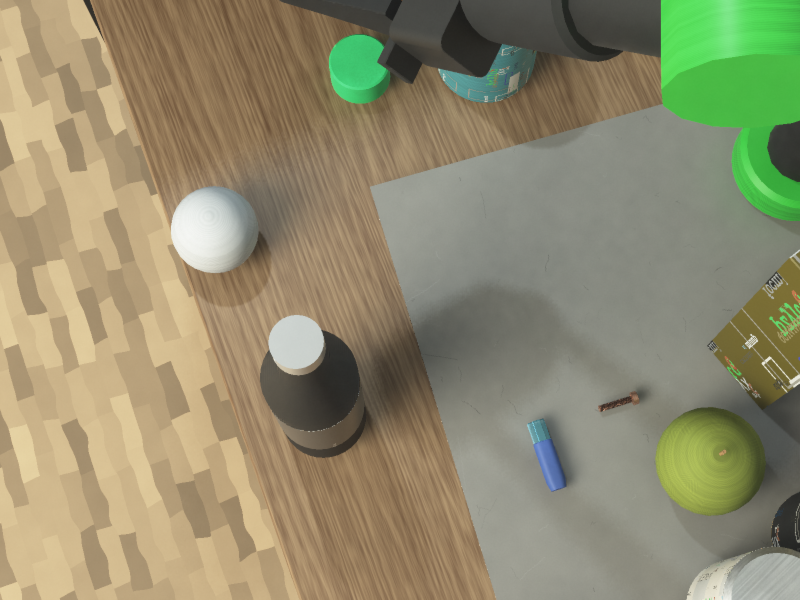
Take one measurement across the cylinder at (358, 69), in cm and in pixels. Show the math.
Physical size ≈ 5.0 cm
Edges: (352, 35), (365, 102)
Size in pixels = √((365 - 352)² + (102 - 35)²) = 68 px
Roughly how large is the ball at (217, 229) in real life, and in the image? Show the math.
Physical size ≈ 6.0 cm
Edges: (171, 229), (258, 229)
Size in pixels = 258 - 171 = 87 px
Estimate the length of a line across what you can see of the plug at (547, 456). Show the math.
Physical size ≈ 4.9 cm
Edges: (535, 421), (558, 488)
Size in pixels = √((558 - 535)² + (488 - 421)²) = 71 px
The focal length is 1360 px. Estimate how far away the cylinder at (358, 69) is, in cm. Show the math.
Distance from the camera = focal length · physical size / size in pixels = 1360 · 5.0 / 68 = 100.0 cm
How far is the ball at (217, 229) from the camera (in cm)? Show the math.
Distance from the camera = focal length · physical size / size in pixels = 1360 · 6.0 / 87 = 93.8 cm
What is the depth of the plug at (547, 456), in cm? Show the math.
Distance from the camera = focal length · physical size / size in pixels = 1360 · 4.9 / 71 = 93.9 cm
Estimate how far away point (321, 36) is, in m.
1.033
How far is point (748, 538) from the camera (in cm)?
93.1
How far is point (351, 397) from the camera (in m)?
0.820
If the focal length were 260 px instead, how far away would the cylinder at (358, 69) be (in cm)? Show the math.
Distance from the camera = focal length · physical size / size in pixels = 260 · 5.0 / 68 = 19.1 cm
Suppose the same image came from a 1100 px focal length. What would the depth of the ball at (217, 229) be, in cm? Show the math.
Distance from the camera = focal length · physical size / size in pixels = 1100 · 6.0 / 87 = 75.9 cm
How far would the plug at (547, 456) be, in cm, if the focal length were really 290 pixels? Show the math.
Distance from the camera = focal length · physical size / size in pixels = 290 · 4.9 / 71 = 20.0 cm
